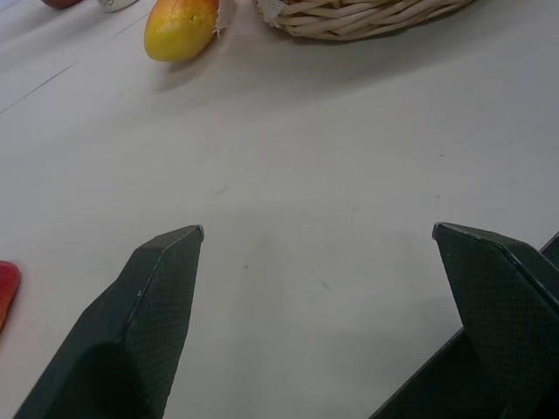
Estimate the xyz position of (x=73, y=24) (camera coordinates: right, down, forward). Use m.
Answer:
(-0.261, -0.242, 0.440)

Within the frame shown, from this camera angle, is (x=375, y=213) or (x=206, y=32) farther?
(x=206, y=32)

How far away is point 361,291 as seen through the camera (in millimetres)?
128

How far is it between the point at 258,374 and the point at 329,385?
0.025 meters

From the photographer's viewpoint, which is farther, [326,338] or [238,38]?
[238,38]

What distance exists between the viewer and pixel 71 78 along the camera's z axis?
1.121 ft

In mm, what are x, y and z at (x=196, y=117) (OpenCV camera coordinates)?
(-54, -63, 231)

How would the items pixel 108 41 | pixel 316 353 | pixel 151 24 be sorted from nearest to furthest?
pixel 316 353
pixel 151 24
pixel 108 41

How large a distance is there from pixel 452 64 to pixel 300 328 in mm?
160

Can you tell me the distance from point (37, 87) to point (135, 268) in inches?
15.20

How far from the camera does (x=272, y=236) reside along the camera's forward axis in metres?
0.156

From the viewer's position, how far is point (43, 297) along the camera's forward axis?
0.186 metres

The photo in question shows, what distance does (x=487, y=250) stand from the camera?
0.247 feet

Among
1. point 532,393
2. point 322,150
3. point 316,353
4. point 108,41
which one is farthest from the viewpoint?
point 108,41

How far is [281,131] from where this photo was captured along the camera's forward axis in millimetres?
196

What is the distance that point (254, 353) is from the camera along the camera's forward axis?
0.127 m

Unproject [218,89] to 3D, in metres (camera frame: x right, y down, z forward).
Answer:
(-0.041, -0.086, 0.242)

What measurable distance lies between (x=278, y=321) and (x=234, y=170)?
0.090 meters

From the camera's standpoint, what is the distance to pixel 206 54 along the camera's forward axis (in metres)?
0.275

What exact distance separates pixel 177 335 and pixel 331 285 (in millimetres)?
70

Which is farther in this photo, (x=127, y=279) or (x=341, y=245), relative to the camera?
(x=341, y=245)

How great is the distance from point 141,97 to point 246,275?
194 millimetres

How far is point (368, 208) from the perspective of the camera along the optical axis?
5.83 inches
